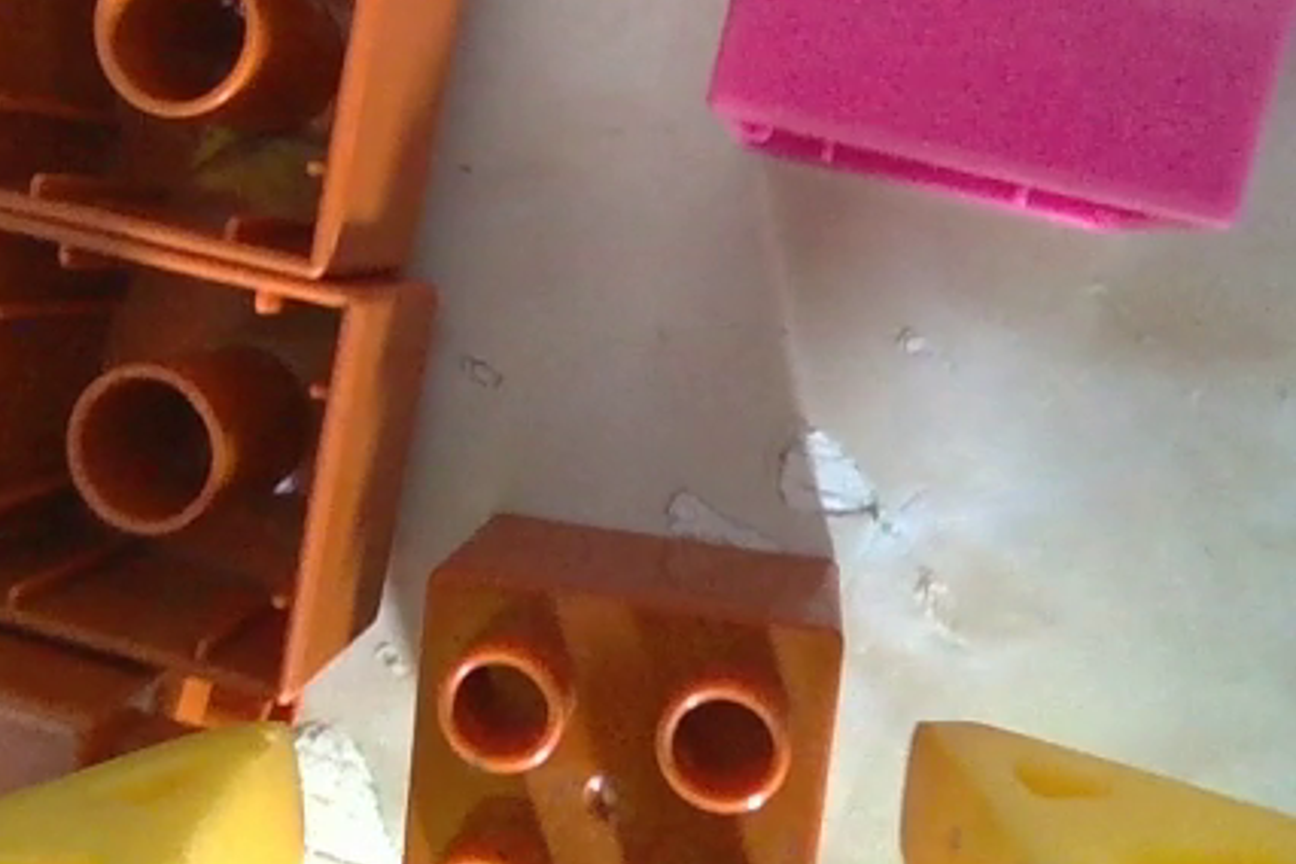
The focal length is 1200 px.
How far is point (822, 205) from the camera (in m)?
0.103
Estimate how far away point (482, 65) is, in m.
0.107
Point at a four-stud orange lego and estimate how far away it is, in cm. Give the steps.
Pixel: (613, 762)
Endpoints: (415, 741), (825, 795)
Apparent span = √((825 - 415)² + (795 - 741)²) = 414 px
True span ≈ 3.1 cm
Distance = focal length · true span / apparent span = 1200 · 3.1 / 414 = 9.0 cm
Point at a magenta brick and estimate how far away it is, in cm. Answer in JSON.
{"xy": [1008, 16], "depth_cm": 6.9}
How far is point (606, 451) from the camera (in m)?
0.108
